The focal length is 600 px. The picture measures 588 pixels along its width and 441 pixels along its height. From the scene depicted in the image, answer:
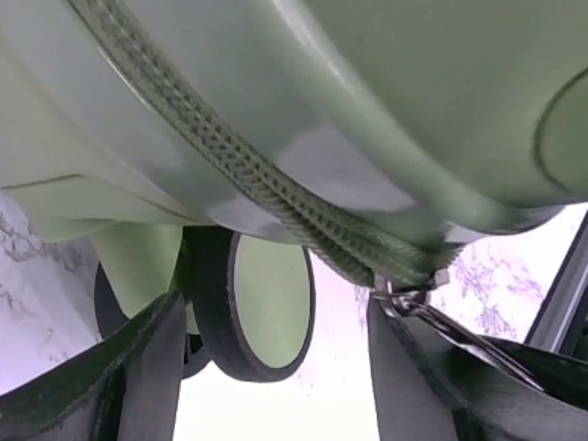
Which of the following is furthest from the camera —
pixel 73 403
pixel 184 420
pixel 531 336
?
pixel 531 336

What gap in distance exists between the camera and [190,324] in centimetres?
16.2

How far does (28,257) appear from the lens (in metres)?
0.174

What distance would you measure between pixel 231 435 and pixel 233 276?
3.87 inches

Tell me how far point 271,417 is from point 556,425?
18.7 cm

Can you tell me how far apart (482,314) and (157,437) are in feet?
1.047

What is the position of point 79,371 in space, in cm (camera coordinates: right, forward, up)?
(-3.4, 9.3, -2.4)

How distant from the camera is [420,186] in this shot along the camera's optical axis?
0.081 metres

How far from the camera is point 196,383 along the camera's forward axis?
0.216 metres

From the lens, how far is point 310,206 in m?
0.092

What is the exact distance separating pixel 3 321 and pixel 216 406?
0.088 m

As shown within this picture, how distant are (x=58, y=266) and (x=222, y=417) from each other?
0.087 metres

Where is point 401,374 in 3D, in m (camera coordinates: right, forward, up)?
(0.019, 0.107, -0.028)

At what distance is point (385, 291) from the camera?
112 millimetres

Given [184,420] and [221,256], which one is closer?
[221,256]

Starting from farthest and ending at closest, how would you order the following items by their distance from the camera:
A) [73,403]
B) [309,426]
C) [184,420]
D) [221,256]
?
[309,426], [184,420], [221,256], [73,403]

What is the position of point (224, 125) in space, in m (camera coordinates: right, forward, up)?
(-0.010, 0.083, 0.013)

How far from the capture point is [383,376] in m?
0.126

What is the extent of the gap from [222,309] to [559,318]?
415 millimetres

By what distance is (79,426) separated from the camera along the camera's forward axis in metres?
0.072

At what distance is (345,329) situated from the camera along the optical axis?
0.933 ft

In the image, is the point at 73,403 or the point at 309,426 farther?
the point at 309,426

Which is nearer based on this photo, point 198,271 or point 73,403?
point 73,403
